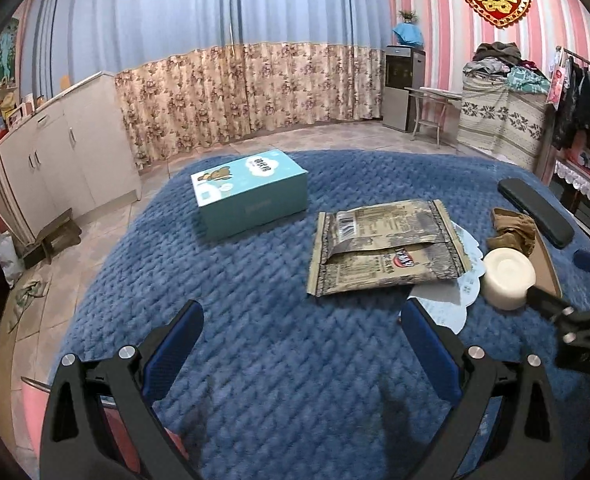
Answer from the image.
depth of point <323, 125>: 245.3 cm
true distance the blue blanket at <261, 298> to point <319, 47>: 260.7 cm
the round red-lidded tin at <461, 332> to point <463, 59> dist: not in view
